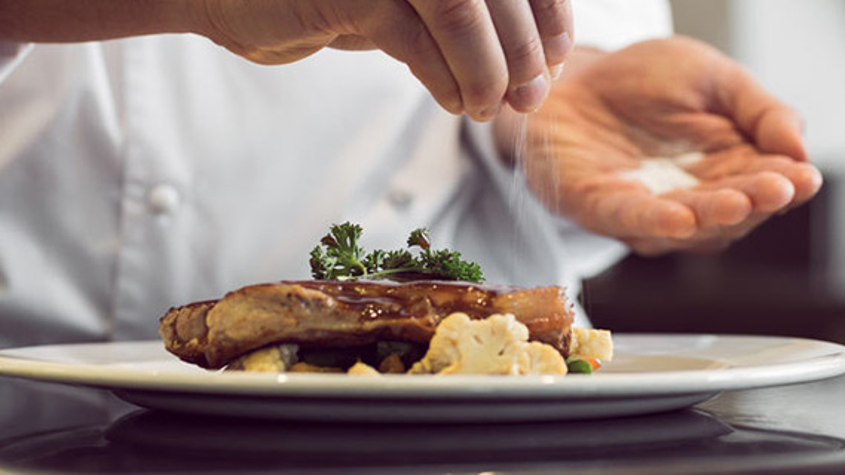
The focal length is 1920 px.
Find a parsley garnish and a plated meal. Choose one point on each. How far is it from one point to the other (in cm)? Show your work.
Parsley garnish: at (386, 263), depth ≈ 71.0 cm
Plated meal: at (383, 321), depth ≈ 64.7 cm
Offset in the image plane ≈ 1.5 cm
Depth offset = 71.0 - 64.7 = 6.3 cm
Distance = √(offset in the image plane² + depth offset²) = √(1.5² + 6.3²) = 6.5 cm
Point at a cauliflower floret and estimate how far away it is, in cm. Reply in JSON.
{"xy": [487, 349], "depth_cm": 63.1}
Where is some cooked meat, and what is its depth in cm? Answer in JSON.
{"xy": [351, 316], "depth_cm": 64.6}
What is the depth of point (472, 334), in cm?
63.0
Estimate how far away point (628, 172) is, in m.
0.943
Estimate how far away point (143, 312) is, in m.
0.948
